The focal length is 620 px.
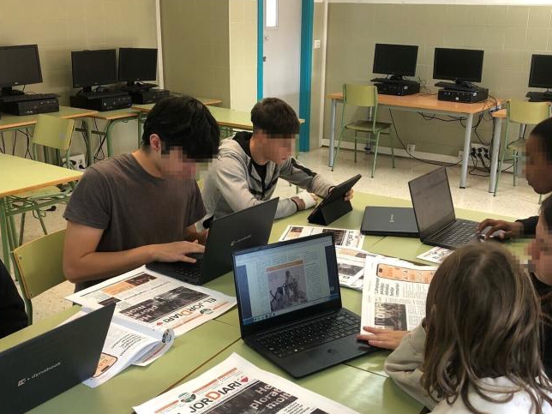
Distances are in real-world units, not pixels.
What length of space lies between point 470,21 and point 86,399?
19.1ft

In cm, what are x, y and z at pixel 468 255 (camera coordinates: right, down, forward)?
(33, 8, 106)

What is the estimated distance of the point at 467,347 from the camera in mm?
1032

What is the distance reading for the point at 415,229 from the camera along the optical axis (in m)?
2.37

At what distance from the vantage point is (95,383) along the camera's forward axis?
1.38 meters

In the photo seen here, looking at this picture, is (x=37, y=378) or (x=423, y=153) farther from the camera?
(x=423, y=153)

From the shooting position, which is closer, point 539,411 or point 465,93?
point 539,411

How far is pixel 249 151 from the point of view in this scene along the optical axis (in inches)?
104

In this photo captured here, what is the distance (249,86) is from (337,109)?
4.95 ft

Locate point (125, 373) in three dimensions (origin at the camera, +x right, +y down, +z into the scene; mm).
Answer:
(-344, 381, 1428)

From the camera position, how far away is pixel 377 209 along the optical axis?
2613mm

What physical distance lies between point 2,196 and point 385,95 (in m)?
4.13

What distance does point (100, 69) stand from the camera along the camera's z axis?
554 centimetres

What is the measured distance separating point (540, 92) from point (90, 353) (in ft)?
18.2

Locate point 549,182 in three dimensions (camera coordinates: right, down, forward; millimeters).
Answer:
(994, -90, 2235)

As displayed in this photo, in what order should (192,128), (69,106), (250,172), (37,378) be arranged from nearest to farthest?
(37,378) < (192,128) < (250,172) < (69,106)

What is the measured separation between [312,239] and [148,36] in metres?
5.01

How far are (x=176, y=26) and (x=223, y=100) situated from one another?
87 centimetres

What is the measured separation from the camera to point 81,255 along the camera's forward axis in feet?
6.53

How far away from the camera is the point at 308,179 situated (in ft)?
9.36

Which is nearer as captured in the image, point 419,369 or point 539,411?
point 539,411

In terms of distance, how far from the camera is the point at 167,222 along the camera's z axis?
2.18 meters

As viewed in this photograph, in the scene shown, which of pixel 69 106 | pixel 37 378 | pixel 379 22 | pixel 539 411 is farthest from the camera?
pixel 379 22
